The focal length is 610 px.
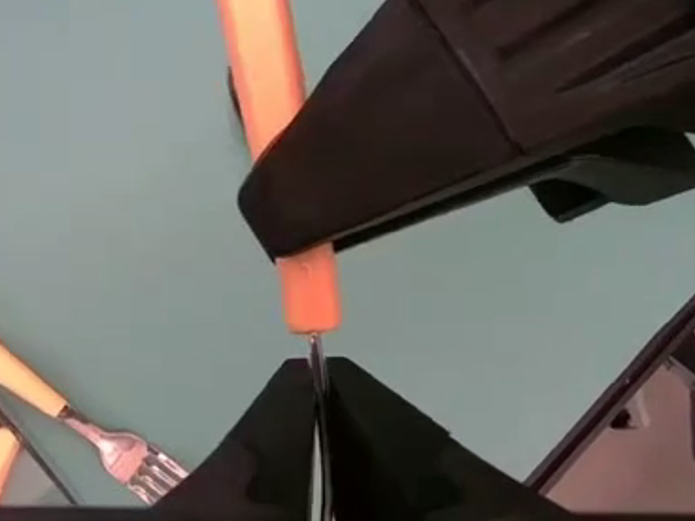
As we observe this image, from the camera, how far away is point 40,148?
0.300 meters

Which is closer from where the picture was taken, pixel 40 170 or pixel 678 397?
pixel 40 170

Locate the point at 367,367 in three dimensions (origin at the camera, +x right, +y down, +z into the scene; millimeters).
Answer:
(11, 64, 370)

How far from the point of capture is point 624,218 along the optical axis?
0.474 meters

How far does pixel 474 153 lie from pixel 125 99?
0.288 m

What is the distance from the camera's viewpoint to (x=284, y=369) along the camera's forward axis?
99 millimetres

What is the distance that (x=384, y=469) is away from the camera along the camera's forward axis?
6.8 centimetres

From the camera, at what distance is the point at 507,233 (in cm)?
42.6

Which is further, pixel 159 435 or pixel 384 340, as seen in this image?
pixel 384 340

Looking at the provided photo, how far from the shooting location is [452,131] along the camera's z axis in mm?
81

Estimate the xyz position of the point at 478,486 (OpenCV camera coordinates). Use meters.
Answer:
(0.013, 0.023, 0.064)

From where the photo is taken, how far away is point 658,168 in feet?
0.353

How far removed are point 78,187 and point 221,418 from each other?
0.478 feet

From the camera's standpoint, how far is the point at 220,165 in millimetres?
343

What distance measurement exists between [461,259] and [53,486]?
0.274m

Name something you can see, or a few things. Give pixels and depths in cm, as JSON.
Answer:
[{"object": "orange-handled utensil", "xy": [255, 44], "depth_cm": 8.5}]

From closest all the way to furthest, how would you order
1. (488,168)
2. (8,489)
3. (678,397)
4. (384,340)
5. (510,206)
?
1. (488,168)
2. (8,489)
3. (384,340)
4. (510,206)
5. (678,397)

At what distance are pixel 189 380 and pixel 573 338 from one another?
0.872ft
